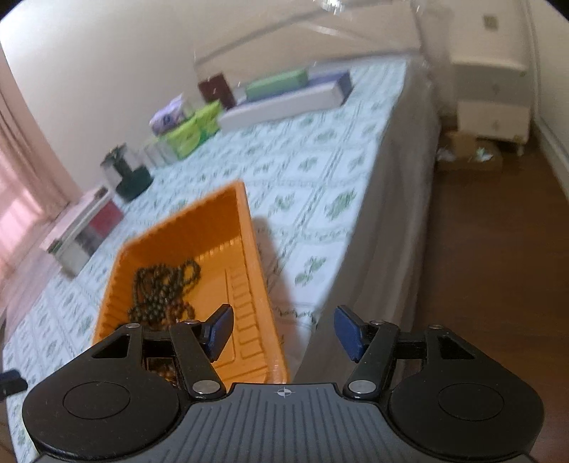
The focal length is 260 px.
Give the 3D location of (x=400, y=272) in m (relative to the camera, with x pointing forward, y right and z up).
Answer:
(0.431, 0.203, -0.045)

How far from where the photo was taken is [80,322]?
357mm

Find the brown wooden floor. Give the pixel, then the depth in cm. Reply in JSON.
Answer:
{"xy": [498, 249], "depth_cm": 67.7}

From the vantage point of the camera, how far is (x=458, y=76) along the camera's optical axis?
797mm

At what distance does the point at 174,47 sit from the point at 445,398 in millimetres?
2192

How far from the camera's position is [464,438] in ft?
0.11

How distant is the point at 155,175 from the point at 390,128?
0.68 meters

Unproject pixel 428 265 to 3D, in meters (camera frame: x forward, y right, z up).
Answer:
(0.766, 0.464, -0.061)

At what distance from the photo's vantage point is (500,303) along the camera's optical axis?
572mm

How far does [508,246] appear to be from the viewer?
0.66 m

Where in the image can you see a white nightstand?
(491,100)

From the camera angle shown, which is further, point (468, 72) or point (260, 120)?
point (468, 72)

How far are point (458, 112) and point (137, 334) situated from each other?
1.37m

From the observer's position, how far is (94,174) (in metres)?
1.19

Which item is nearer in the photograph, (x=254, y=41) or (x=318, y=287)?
(x=318, y=287)

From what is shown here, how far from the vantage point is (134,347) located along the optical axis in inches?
2.67

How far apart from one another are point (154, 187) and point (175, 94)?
53.42 inches

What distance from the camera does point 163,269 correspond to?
0.32 meters

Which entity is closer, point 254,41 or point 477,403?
point 477,403
